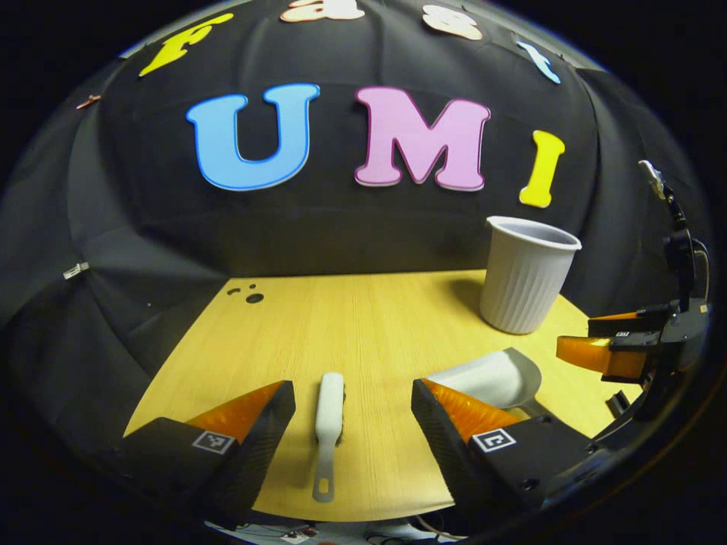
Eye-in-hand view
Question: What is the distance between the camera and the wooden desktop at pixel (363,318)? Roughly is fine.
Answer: 59 cm

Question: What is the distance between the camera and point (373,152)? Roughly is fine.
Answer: 52 cm

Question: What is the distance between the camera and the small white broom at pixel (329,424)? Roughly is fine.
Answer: 27 cm

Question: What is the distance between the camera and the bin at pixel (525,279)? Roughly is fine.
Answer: 42 cm

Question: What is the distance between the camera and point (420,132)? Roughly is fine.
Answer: 49 cm

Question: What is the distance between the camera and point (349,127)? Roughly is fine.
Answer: 48 cm

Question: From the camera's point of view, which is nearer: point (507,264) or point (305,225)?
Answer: Point (507,264)

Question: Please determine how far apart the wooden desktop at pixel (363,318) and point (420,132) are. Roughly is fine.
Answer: 55 cm

